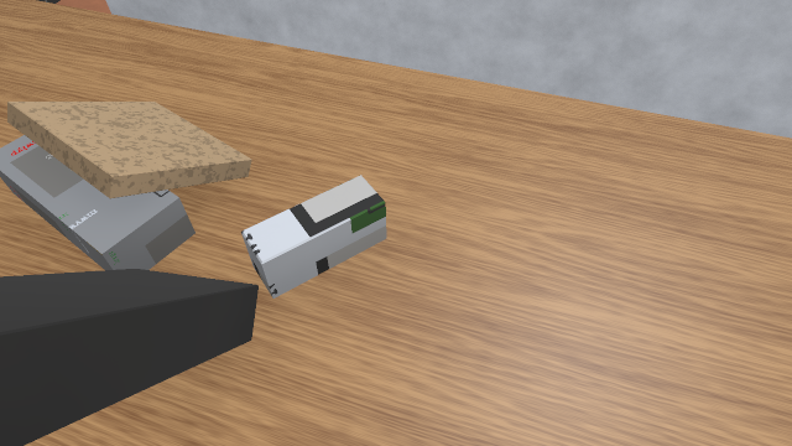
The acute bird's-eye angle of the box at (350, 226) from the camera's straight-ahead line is 56 degrees.
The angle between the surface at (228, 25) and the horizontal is 90 degrees.
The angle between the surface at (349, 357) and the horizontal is 0 degrees.
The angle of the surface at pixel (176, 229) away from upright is 0 degrees.
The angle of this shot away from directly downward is 40 degrees.
